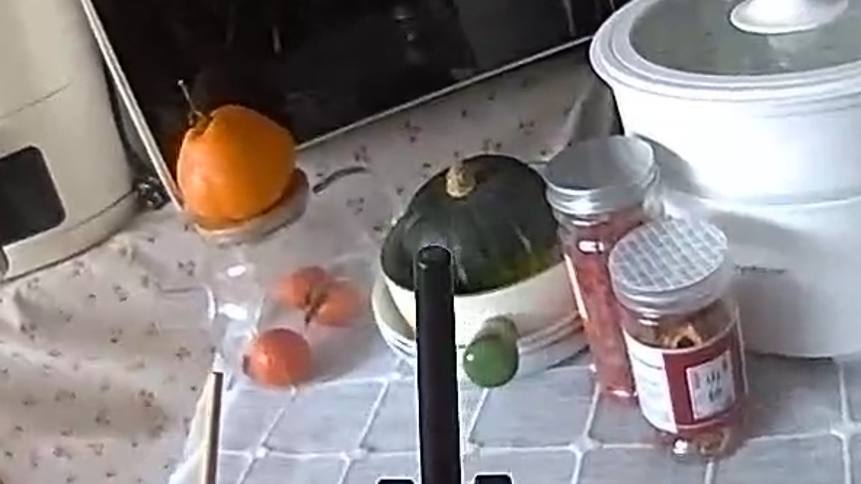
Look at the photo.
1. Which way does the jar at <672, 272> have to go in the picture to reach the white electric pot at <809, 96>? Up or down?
Up.
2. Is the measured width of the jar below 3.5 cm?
No.
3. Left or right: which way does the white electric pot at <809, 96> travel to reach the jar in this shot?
Left.
